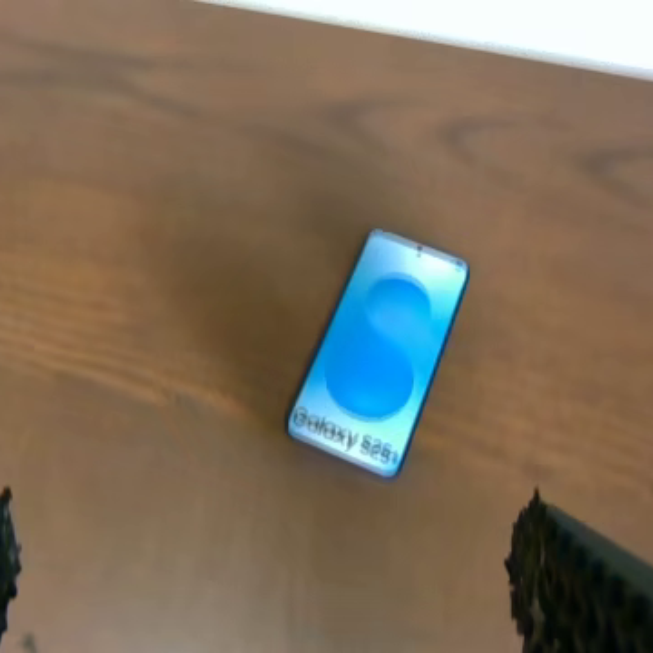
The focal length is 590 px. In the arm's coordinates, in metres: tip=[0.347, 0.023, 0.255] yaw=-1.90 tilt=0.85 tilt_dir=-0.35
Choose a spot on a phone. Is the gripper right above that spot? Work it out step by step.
Phone: at (358, 409)
Going straight down, the gripper lands at: (254, 561)
Error right in the image ≈ 0.063 m
Error up in the image ≈ 0.088 m
Image right, in the arm's axes = (cos(yaw), sin(yaw)) = (cos(-1.90), sin(-1.90)) = (-0.323, -0.946)
Image up, in the arm's axes = (-sin(yaw), cos(yaw)) = (0.946, -0.323)
Move = error right × image right + error up × image up = 0.063 × (-0.323, -0.946) + 0.088 × (0.946, -0.323) = (0.063, -0.088) m
New position = tip + move = (0.347, 0.023) + (0.063, -0.088) = (0.410, -0.065) m
Length of the move = √(0.063² + (-0.088)²) = 0.108 m
Lined up (within 0.02 m)? 0.108 ≥ 0.02, so no
